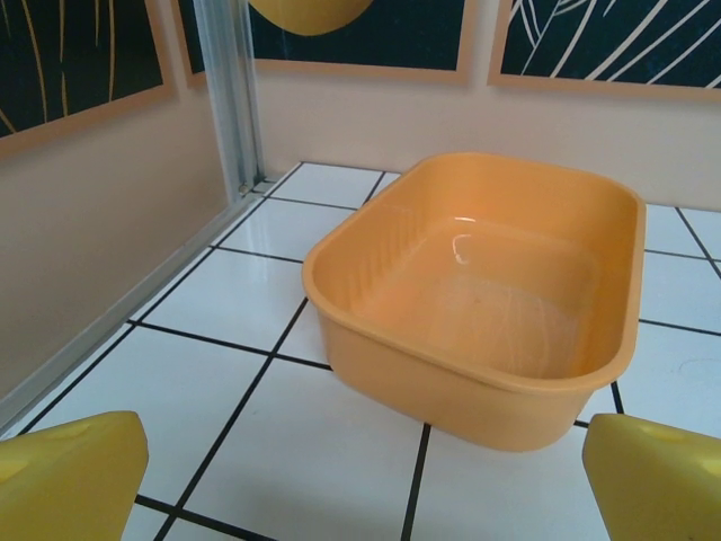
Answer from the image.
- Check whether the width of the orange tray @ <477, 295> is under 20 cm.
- yes
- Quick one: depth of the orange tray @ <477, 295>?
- roughly 32.0 cm
